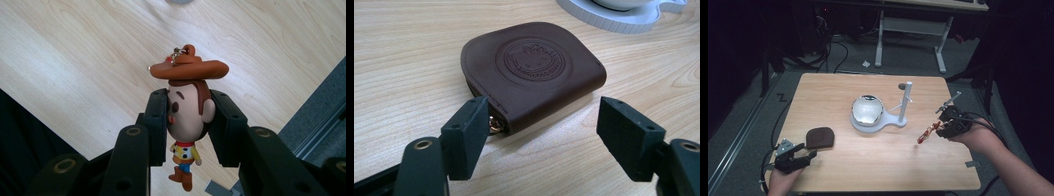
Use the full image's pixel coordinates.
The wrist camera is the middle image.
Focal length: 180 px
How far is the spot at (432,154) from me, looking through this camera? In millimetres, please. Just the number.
59
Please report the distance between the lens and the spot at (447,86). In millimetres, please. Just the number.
145
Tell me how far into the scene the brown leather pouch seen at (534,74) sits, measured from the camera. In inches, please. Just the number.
5
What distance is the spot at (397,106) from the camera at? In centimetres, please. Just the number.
13
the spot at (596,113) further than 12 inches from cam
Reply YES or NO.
NO
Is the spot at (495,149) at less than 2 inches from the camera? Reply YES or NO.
NO
